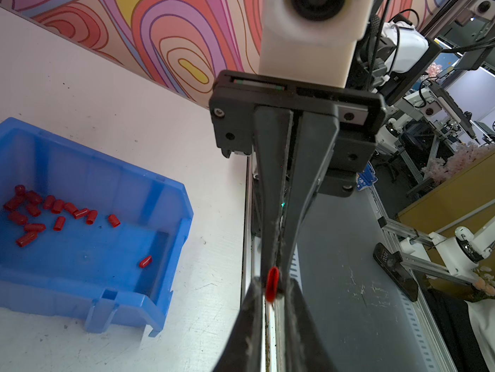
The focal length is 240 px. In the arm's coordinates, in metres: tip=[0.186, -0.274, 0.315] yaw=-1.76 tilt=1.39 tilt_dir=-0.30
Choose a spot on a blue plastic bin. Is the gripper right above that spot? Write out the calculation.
Blue plastic bin: at (37, 277)
Where the gripper would land: (272, 290)
Error right in the picture ~ -0.116 m
Error up in the picture ~ 0.055 m
Picture right, in the arm's axes = (cos(yaw), sin(yaw)) = (cos(-1.76), sin(-1.76)) = (-0.188, -0.982)
Picture up, in the arm's axes = (-sin(yaw), cos(yaw)) = (0.982, -0.188)
Move = error right * picture right + error up * picture up = -0.116 * (-0.188, -0.982) + 0.055 * (0.982, -0.188) = (0.076, 0.104) m
Target = tip + move = (0.186, -0.274) + (0.076, 0.104) = (0.262, -0.170) m
Length of the move = sqrt(0.076**2 + 0.104**2) = 0.129 m
Lined up (within 0.02 m)? 0.129 >= 0.02, so no
